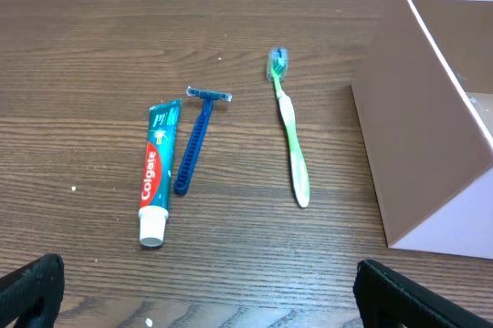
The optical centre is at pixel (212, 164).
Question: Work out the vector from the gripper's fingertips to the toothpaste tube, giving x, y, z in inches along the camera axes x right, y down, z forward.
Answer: (-1.6, -0.9, 4.9)

